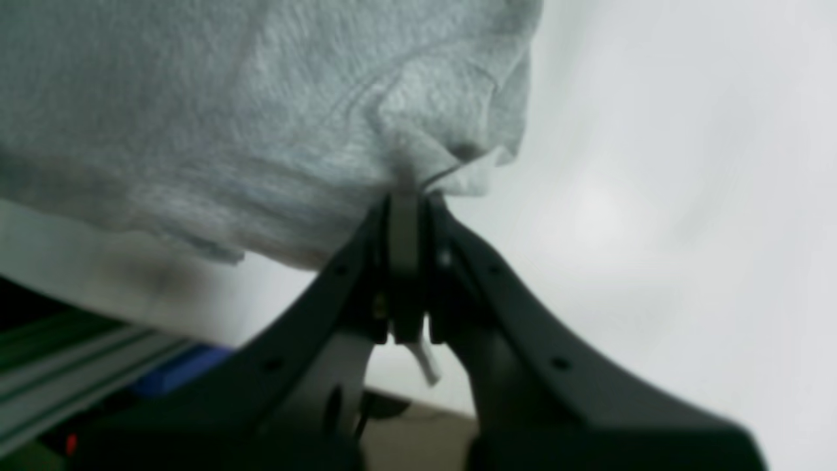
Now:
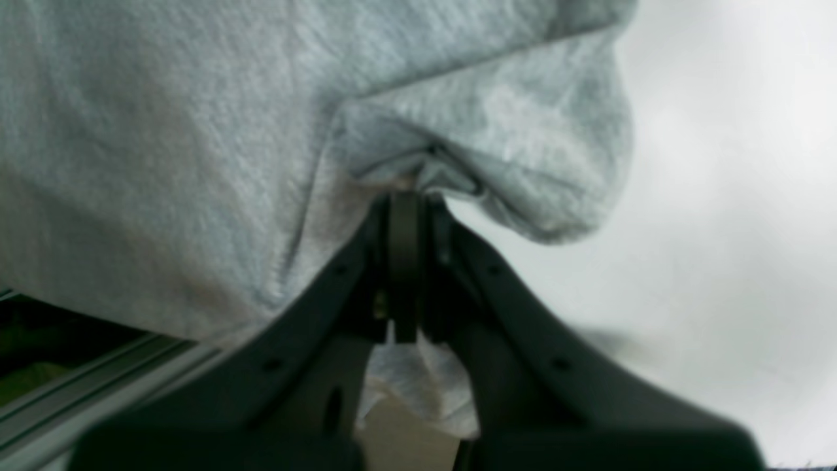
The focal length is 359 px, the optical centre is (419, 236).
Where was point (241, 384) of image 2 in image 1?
on the gripper
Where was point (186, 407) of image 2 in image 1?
on the gripper
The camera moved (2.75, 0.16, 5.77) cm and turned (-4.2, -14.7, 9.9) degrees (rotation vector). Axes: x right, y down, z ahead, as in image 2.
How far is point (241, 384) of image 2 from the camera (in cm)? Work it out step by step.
Same point in image 1: it moves with the camera, so can't triangulate
Depth ≈ 5.4 cm
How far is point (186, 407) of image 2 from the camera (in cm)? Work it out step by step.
Same point in image 1: it moves with the camera, so can't triangulate
Depth ≈ 5.0 cm
